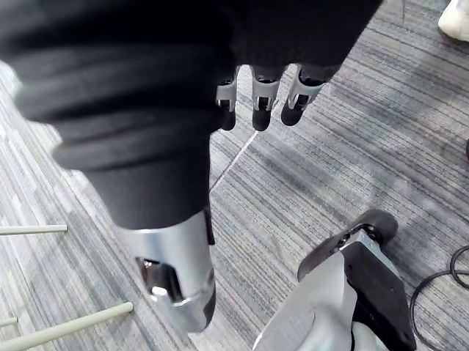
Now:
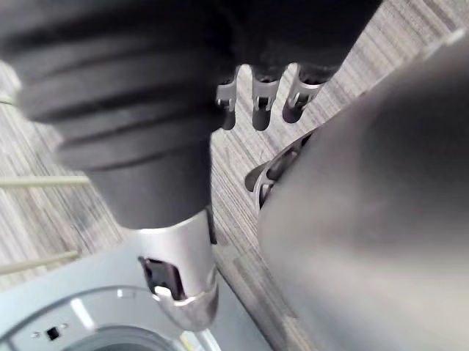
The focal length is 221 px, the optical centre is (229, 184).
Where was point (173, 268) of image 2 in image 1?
on the gripper
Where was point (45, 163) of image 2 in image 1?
[39, 294]
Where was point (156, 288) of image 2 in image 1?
on the gripper
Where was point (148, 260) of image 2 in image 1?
on the gripper
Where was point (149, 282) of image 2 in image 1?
on the gripper
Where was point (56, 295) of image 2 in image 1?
out of view
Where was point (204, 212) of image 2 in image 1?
on the gripper
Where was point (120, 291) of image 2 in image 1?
out of view
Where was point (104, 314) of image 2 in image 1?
out of view
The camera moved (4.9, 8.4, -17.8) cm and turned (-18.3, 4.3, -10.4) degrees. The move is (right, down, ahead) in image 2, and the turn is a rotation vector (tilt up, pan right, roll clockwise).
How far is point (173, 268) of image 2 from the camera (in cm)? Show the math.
Same point in image 1: it moves with the camera, so can't triangulate
Depth ≈ 6.7 cm
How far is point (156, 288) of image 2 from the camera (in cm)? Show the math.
Same point in image 1: it moves with the camera, so can't triangulate
Depth ≈ 7.3 cm
